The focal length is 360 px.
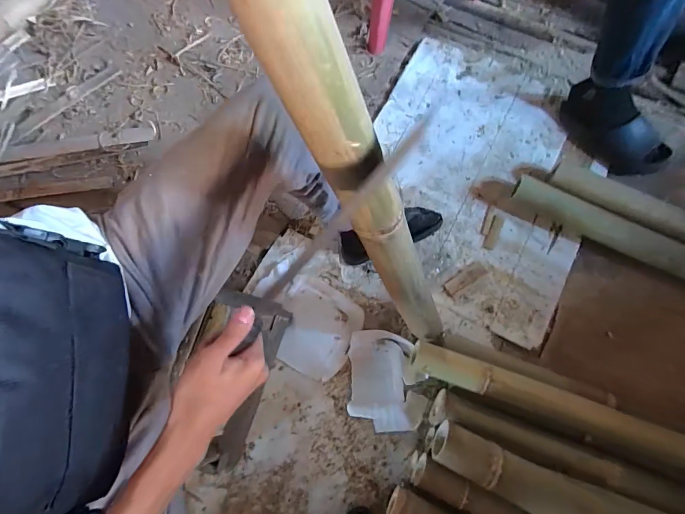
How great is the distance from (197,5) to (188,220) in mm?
1059

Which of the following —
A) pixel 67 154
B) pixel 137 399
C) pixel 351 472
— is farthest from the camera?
pixel 67 154

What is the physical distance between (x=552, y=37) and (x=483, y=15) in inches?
8.49

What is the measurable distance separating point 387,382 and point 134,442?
521 millimetres

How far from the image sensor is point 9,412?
9.49 inches

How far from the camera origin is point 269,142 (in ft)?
1.530

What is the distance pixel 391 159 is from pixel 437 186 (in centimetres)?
60.7

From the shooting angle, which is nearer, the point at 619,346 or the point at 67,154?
the point at 619,346

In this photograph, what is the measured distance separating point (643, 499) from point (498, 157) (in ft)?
2.580

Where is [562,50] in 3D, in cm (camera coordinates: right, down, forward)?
(65.0, -61.1, 107.0)

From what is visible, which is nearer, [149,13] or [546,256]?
[546,256]

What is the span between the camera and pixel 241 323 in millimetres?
333

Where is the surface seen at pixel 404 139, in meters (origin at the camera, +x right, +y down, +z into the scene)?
(0.168, -0.319, 0.987)

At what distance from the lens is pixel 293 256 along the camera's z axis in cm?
90.0

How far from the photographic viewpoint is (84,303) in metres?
0.312

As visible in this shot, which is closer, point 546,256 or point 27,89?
point 546,256

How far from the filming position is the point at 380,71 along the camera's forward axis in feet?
3.484

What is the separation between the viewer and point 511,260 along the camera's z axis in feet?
2.889

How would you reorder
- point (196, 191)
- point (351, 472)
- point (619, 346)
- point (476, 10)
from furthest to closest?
point (476, 10) > point (619, 346) > point (351, 472) > point (196, 191)

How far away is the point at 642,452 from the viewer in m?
0.696

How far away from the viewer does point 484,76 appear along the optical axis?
103.4cm

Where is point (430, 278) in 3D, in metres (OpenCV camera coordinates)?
(0.211, 0.052, 0.867)

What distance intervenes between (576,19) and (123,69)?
55.08 inches
